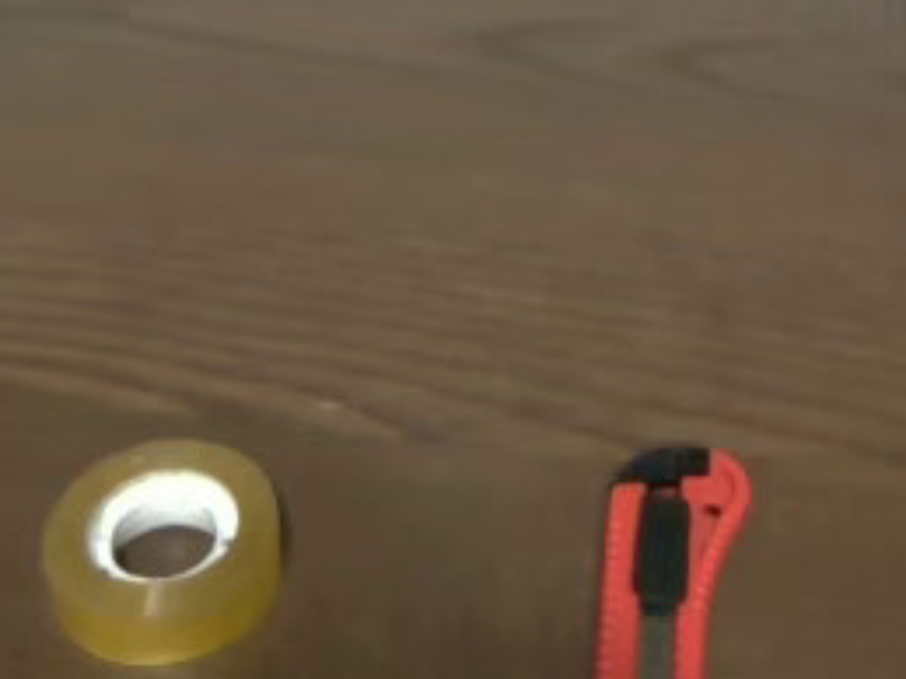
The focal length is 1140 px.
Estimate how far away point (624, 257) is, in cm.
40.5
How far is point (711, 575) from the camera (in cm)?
28.7
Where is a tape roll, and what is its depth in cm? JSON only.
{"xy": [173, 481], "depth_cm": 29.0}
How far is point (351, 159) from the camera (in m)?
0.450
